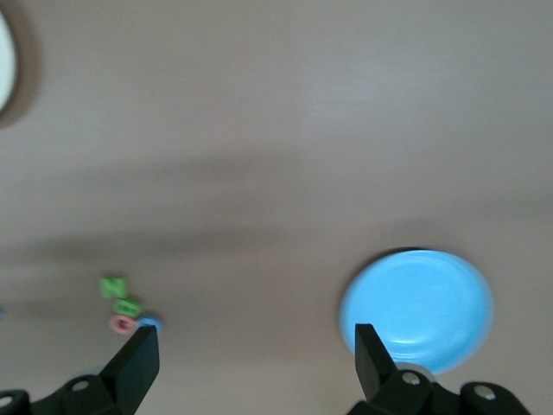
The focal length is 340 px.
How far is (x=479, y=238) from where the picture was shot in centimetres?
45.5

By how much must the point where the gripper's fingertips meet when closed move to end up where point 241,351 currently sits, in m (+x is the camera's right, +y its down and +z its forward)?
(-0.046, 0.159, 0.347)

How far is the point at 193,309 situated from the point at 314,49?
0.395m

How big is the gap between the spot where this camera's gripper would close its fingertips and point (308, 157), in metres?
0.305

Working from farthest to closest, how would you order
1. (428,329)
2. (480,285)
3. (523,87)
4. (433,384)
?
(428,329)
(480,285)
(523,87)
(433,384)

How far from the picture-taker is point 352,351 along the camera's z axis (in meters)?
0.494

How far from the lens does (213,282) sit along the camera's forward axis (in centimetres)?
48.5

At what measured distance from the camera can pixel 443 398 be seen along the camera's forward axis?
101 millimetres

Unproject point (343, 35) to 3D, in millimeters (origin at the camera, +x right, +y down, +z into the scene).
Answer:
(78, -210, 400)

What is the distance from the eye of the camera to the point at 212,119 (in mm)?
430

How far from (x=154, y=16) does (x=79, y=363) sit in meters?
0.523

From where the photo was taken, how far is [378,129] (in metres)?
0.425

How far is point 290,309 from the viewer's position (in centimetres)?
49.1

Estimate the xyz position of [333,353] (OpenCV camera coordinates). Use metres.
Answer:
(0.084, 0.219, 0.505)

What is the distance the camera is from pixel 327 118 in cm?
42.4

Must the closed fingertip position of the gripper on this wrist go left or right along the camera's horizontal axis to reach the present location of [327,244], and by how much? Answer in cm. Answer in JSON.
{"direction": "right", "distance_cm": 7.8}

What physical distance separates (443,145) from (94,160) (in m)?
0.461

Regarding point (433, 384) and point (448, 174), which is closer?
point (433, 384)

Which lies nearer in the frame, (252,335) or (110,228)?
(110,228)

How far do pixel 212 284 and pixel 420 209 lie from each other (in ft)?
1.010

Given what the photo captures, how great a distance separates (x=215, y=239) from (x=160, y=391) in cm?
28.0

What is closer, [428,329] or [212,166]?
[212,166]

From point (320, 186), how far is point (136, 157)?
24.9 centimetres

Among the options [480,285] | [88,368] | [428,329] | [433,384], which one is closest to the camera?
[433,384]

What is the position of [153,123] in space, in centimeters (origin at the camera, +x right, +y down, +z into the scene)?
(-16.3, -11.2, 43.4)

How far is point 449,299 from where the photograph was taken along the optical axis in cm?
47.2

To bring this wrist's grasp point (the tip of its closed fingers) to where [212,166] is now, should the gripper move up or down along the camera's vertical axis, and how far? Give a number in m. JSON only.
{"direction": "up", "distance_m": 0.116}
